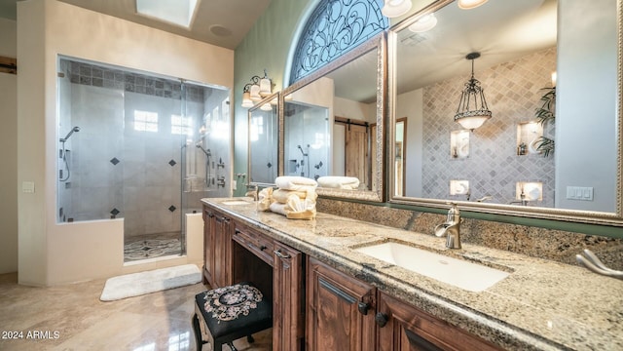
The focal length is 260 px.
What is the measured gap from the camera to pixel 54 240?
2742mm

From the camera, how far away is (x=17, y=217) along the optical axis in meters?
3.07

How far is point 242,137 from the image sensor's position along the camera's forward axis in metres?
3.45

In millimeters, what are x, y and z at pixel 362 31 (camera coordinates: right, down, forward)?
(339, -954, 1698)

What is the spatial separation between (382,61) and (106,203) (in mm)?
3747

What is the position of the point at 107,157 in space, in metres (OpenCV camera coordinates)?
(-2.79, -0.25, 3.50)

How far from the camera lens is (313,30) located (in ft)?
7.28

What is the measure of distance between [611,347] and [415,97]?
1175mm

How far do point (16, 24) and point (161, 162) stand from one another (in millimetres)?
2266

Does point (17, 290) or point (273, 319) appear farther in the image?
point (17, 290)

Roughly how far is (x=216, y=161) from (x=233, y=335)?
123 inches

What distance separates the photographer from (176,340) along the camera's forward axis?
1850 mm

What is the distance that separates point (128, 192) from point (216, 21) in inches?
113

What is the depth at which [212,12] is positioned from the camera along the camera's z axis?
2.92 m

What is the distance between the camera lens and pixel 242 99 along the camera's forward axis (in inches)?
130

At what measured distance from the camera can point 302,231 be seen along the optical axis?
49.7 inches

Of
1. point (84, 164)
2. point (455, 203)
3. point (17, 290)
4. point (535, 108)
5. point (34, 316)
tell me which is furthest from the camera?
point (84, 164)

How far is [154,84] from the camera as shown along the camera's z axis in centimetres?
374

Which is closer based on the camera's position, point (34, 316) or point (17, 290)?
point (34, 316)

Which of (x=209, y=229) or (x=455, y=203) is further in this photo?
(x=209, y=229)

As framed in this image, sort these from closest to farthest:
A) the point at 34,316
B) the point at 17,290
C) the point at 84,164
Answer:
the point at 34,316 → the point at 17,290 → the point at 84,164

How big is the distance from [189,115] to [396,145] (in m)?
3.36

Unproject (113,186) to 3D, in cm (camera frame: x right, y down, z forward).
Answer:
(-277, 16, 357)
